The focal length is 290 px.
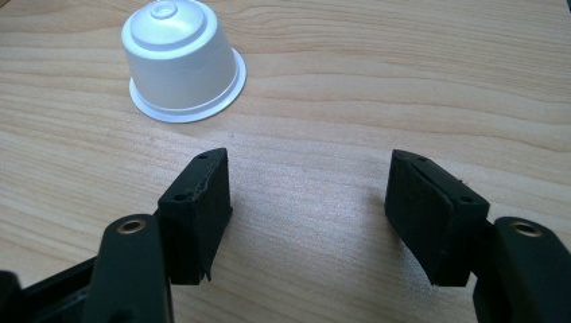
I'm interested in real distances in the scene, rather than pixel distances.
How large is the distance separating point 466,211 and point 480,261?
0.012 m

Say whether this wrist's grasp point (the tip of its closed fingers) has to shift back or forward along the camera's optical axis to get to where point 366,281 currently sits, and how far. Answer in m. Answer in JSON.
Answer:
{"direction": "back", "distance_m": 0.018}

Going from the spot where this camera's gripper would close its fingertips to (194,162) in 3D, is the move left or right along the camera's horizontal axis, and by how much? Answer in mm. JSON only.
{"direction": "left", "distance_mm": 34}

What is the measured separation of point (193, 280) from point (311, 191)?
5.5cm

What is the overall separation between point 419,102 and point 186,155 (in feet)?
0.341

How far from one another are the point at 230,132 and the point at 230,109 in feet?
0.041

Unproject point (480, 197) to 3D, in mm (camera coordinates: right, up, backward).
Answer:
(43, -8, -64)

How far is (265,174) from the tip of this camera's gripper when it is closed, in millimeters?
16

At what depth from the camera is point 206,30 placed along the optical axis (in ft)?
0.367

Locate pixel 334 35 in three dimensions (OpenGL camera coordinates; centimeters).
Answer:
(2.6, 6.6, -15.3)

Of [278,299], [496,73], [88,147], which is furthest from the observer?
[496,73]

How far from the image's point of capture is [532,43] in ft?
0.495

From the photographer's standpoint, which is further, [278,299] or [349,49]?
[349,49]

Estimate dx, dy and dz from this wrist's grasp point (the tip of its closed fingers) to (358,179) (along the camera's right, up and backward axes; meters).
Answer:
(0.020, -0.001, 0.000)

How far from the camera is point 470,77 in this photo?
0.456 feet

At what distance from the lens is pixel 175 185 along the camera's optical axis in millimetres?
69

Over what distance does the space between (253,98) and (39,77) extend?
0.104m

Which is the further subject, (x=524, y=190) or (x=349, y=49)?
(x=349, y=49)

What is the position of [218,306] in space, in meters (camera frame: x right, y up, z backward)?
(-0.021, -0.045, -0.091)

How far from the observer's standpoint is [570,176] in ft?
0.372

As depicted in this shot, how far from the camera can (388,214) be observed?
0.101 metres

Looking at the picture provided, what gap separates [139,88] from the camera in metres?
0.122

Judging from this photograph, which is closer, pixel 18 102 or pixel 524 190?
pixel 524 190

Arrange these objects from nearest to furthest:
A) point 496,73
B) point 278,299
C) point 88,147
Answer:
1. point 278,299
2. point 88,147
3. point 496,73

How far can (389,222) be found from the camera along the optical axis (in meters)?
0.104

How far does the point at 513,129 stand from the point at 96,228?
0.170 m

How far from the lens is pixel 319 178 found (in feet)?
0.370
